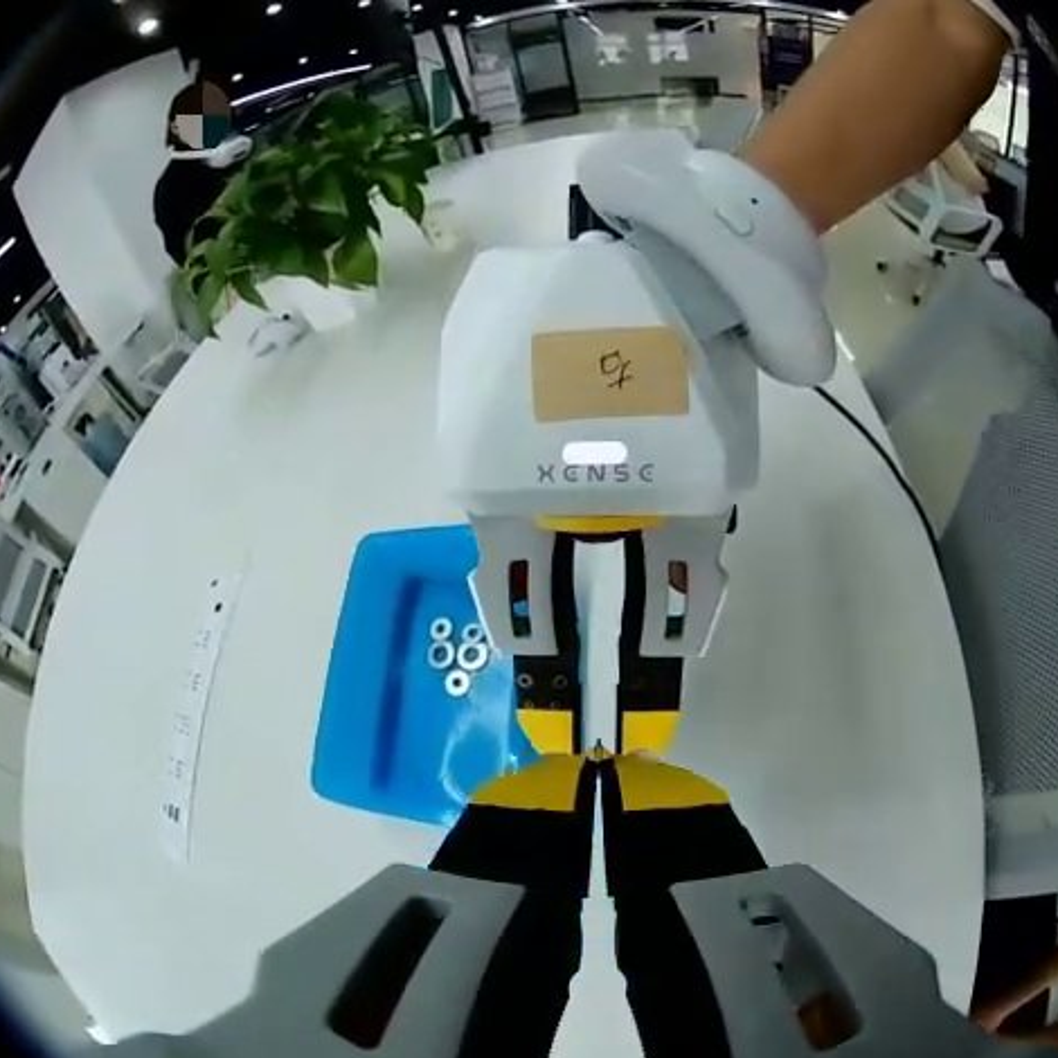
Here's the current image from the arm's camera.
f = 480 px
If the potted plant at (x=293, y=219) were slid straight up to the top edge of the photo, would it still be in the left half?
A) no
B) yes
B
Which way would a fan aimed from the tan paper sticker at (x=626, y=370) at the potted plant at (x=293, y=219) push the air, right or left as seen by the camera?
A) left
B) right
A
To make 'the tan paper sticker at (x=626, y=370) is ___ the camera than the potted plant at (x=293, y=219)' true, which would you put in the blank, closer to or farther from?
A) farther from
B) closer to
B
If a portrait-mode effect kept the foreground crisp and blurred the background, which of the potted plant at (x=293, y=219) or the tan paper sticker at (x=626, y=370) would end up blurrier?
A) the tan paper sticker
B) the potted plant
B
